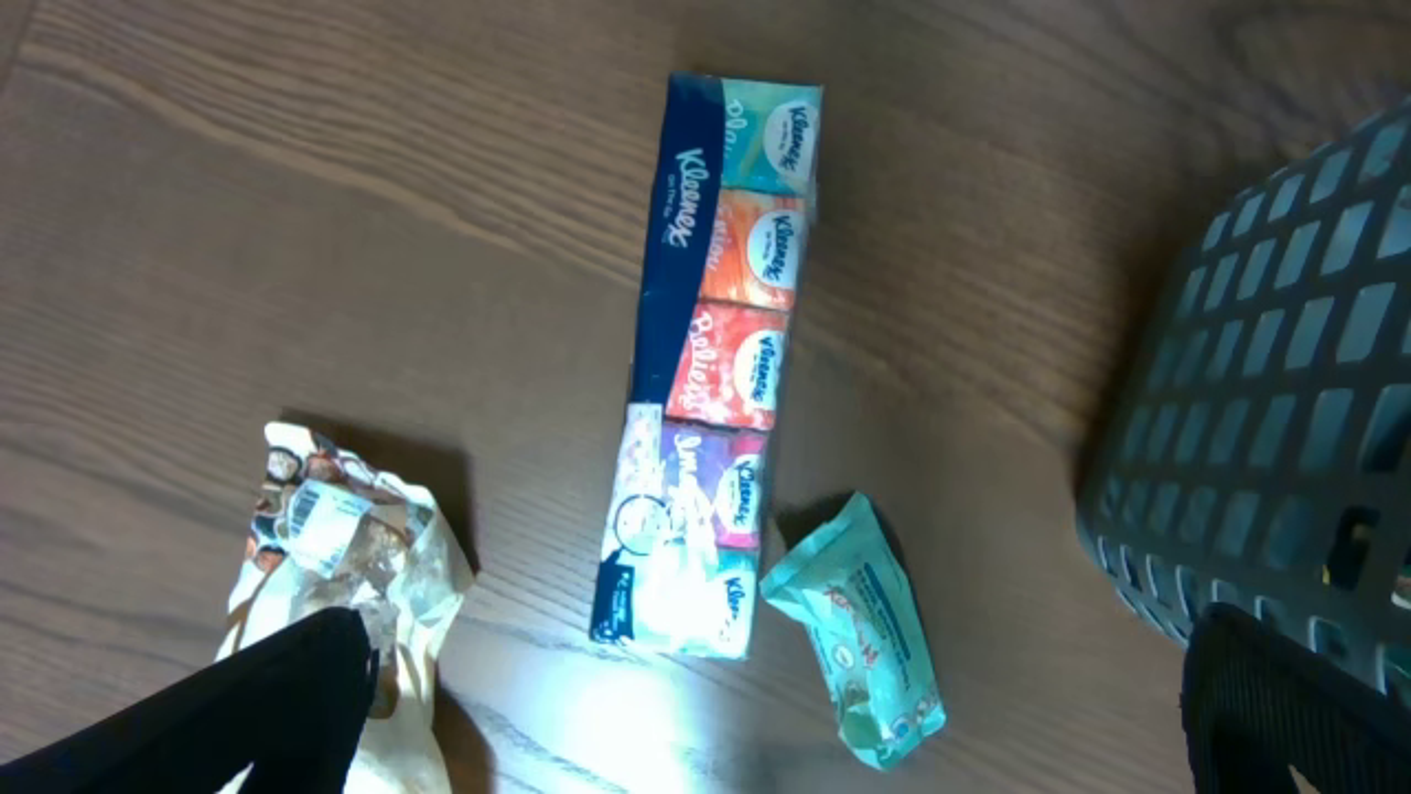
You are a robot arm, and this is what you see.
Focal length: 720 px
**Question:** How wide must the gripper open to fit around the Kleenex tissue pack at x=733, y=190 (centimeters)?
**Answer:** Width-wise, the Kleenex tissue pack at x=733, y=190 comes in at 6.6 centimeters.

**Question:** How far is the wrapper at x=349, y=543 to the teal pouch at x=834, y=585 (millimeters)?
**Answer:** The distance from the wrapper at x=349, y=543 to the teal pouch at x=834, y=585 is 233 millimeters.

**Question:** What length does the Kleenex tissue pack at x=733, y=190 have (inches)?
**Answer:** The longest visible dimension of the Kleenex tissue pack at x=733, y=190 is 10.5 inches.

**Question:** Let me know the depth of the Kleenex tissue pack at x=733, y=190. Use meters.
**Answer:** The camera sees the Kleenex tissue pack at x=733, y=190 at a depth of 0.329 meters.

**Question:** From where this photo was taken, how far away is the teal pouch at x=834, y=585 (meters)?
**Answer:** The distance between the lens and the teal pouch at x=834, y=585 is 0.332 meters.

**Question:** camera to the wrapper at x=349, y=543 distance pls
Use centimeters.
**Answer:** The distance from the camera to the wrapper at x=349, y=543 is 34.4 centimeters.

